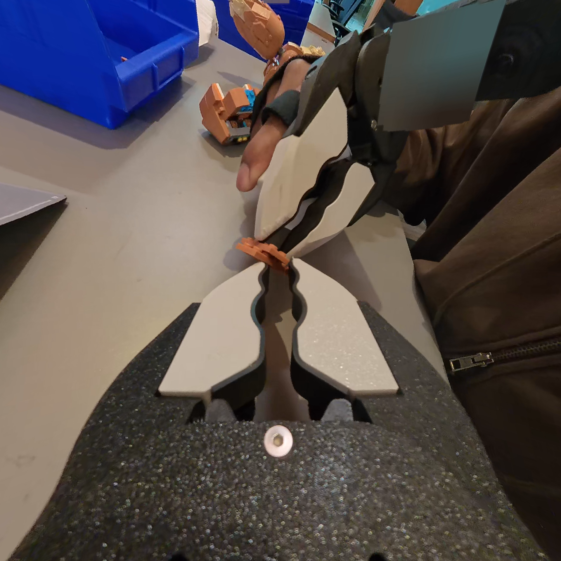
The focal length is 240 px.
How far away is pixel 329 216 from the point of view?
148 mm

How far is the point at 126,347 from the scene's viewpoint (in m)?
0.139

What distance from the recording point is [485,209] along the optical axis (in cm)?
24.3

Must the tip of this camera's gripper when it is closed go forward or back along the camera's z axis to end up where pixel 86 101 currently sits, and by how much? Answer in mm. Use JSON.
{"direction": "forward", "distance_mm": 65}

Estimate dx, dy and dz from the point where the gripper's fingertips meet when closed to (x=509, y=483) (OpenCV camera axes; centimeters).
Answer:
(15.8, 14.9, 1.7)

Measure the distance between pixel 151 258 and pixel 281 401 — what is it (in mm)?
137

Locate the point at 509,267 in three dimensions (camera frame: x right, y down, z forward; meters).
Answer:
(0.181, -0.010, 0.186)

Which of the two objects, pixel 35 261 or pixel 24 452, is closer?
pixel 24 452

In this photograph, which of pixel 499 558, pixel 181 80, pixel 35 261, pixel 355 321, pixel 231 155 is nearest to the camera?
pixel 499 558

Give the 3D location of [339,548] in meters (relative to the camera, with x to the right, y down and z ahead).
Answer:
(0.009, 0.042, 0.037)

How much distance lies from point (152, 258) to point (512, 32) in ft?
0.758

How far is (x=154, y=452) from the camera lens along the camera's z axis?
0.157 ft

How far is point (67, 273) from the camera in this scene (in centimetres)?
14.9

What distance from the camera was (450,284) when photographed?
0.757 feet

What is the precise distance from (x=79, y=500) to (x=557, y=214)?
0.281 m

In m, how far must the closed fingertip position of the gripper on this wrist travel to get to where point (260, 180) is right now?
0.053

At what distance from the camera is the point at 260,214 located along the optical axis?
128 mm

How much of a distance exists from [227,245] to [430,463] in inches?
7.42

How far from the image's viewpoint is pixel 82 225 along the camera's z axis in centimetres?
16.9

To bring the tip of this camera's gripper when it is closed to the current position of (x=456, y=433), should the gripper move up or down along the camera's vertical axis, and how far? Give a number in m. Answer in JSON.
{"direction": "down", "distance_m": 0.045}

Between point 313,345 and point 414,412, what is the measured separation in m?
0.031

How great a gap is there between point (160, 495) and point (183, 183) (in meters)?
0.238

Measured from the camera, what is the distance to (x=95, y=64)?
183 mm

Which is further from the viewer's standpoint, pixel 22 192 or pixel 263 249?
pixel 22 192

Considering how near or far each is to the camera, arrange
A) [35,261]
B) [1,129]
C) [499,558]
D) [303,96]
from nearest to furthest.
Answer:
1. [499,558]
2. [303,96]
3. [35,261]
4. [1,129]

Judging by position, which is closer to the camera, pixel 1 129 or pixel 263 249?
pixel 263 249

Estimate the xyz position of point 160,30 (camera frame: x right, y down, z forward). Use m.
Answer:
(-0.155, -0.323, 0.304)
